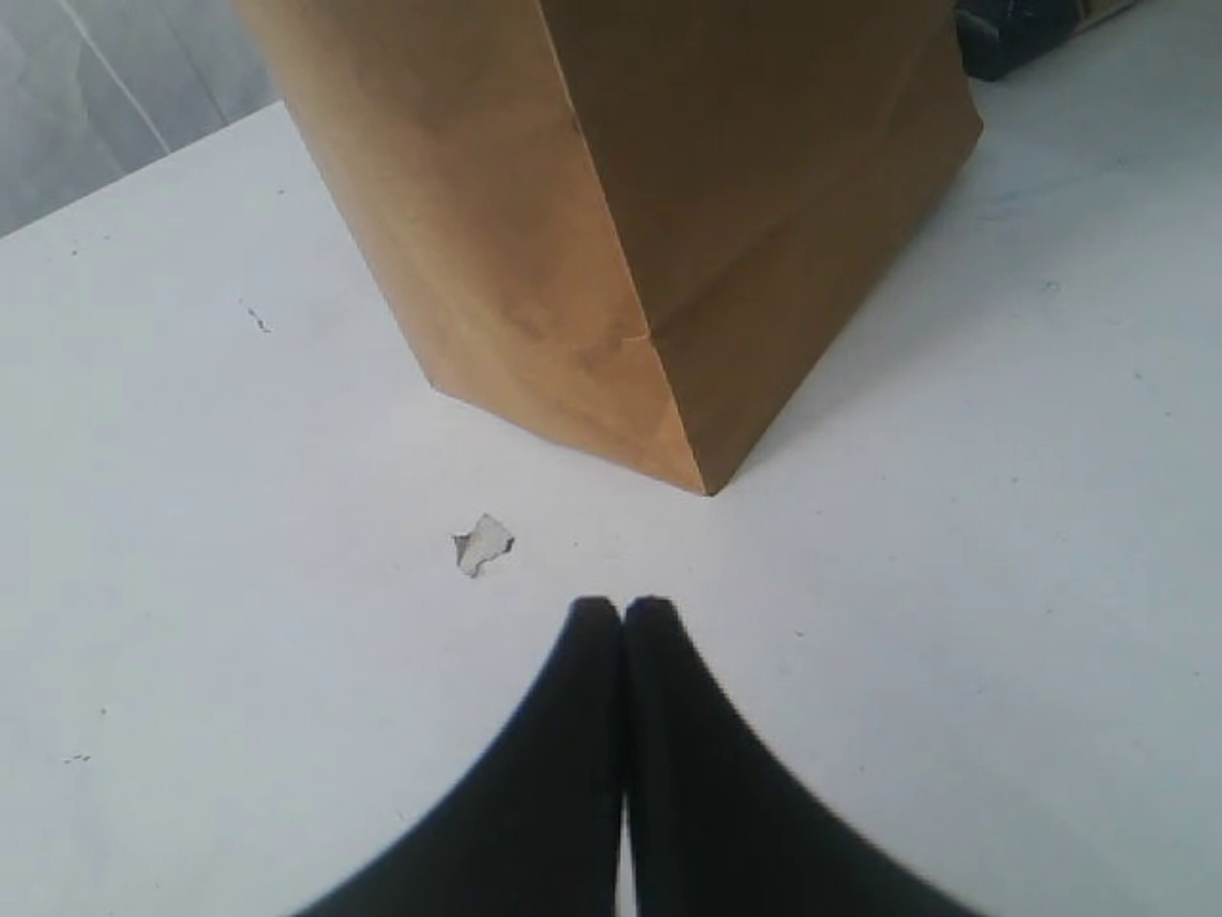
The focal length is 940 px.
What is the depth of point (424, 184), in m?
0.267
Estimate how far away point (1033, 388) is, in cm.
31.0
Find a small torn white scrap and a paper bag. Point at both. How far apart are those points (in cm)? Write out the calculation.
Small torn white scrap: pixel (489, 539), depth ~ 32.2 cm
Paper bag: pixel (621, 209), depth ~ 23.1 cm
Gap in the image plane ~ 10.3 cm
Depth gap = 32.2 - 23.1 = 9.1 cm
Total distance = sqrt(gap in the image plane**2 + depth gap**2) = sqrt(10.3**2 + 9.1**2) = 13.7 cm
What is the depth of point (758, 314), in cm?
29.0
